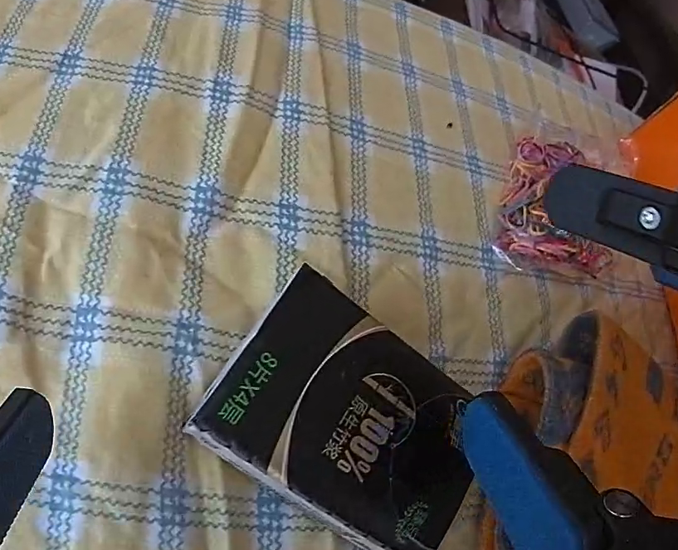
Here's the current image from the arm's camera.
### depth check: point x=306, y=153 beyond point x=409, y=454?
Yep

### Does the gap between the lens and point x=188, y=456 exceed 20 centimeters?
Nope

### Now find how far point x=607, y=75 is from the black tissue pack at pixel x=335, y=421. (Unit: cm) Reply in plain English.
The segment joining the black tissue pack at pixel x=335, y=421 and point x=607, y=75 has a length of 80 centimeters.

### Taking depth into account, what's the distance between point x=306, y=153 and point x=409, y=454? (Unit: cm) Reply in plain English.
Measured point to point, point x=306, y=153 and point x=409, y=454 are 11 centimeters apart.

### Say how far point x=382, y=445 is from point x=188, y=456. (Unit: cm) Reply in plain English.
Measured point to point, point x=382, y=445 and point x=188, y=456 are 5 centimeters apart.

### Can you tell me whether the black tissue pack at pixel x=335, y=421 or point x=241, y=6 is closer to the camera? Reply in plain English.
Between the black tissue pack at pixel x=335, y=421 and point x=241, y=6, the one more in the foreground is the black tissue pack at pixel x=335, y=421.

